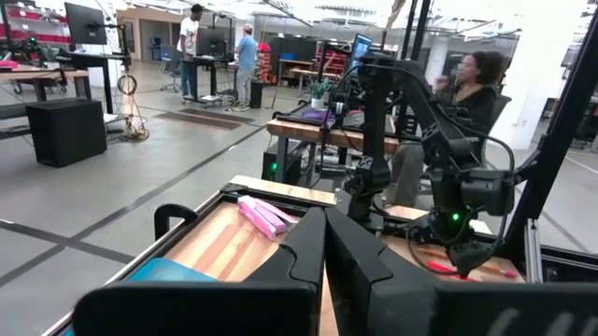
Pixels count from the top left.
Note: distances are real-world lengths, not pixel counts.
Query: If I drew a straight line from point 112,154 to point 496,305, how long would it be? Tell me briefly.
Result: About 4.02 metres.
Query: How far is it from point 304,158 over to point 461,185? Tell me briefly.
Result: Looks like 2.32 metres.
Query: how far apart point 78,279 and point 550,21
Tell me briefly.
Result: The distance is about 6.02 metres.
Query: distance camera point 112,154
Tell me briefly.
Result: About 3.42 metres.
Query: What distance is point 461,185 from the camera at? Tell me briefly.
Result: 0.55 metres.
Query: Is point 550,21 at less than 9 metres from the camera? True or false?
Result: true
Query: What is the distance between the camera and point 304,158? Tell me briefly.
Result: About 2.86 metres from the camera.
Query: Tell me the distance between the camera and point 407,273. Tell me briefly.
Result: 0.06 metres, roughly.
